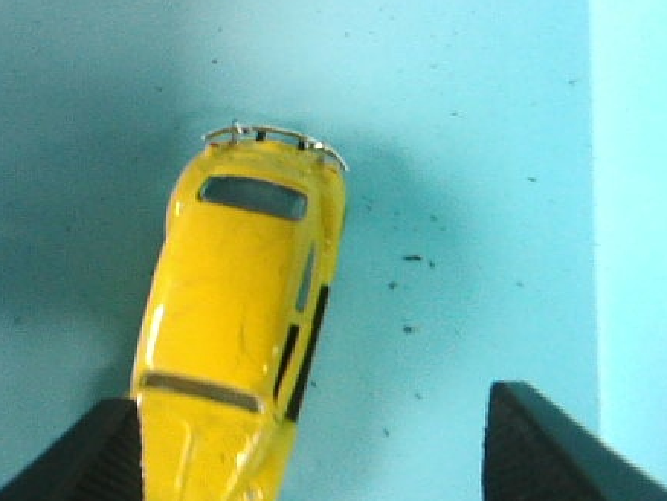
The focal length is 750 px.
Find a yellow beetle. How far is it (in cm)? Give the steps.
Position in the image: (257, 211)
Endpoints: (145, 311), (313, 349)
Span in pixels = sqrt((313 - 145)**2 + (349 - 311)**2) = 172 px
Real span ~ 4.5 cm
Depth = focal length * real span / span in pixels = 750 * 4.5 / 172 = 19.6 cm
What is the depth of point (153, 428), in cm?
17.7
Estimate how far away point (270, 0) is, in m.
0.227
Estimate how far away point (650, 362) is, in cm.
21.0
